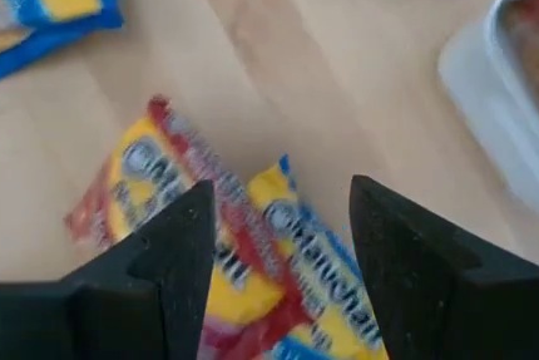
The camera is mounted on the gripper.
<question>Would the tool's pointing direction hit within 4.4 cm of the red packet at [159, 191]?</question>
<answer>nope</answer>
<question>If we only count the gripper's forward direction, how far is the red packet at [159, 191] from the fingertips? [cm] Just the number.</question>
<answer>9.0</answer>
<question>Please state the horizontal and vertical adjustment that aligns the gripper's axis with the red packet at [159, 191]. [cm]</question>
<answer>5.3 left, 4.4 down</answer>
